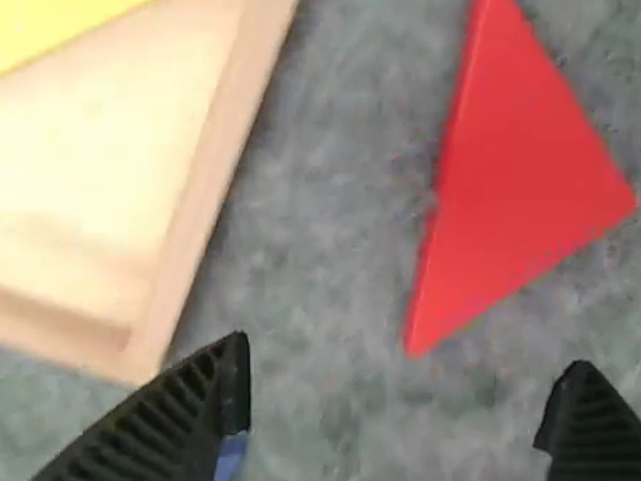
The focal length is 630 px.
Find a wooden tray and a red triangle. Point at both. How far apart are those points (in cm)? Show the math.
Wooden tray: at (34, 213), depth: about 16.7 cm
Red triangle: at (529, 182), depth: about 15.6 cm
Gap across the image: about 12.6 cm
Depth gap = 16.7 - 15.6 = 1.1 cm
Total distance = sqrt(gap across the image^2 + depth gap^2) = sqrt(12.6^2 + 1.1^2) = 12.6 cm
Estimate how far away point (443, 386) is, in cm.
19.0
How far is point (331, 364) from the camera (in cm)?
18.7
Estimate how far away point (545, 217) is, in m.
0.160
